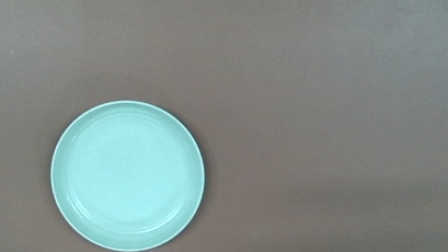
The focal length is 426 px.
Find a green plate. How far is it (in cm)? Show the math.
Location: (128, 175)
Edge pixels: (51, 176), (205, 176)
Span in pixels = 205 - 51 = 154 px
True span: about 19.9 cm
Distance from the camera = focal length * true span / span in pixels = 426 * 19.9 / 154 = 55.0 cm
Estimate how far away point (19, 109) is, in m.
0.55
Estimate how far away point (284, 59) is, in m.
0.53
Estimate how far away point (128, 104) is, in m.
0.53
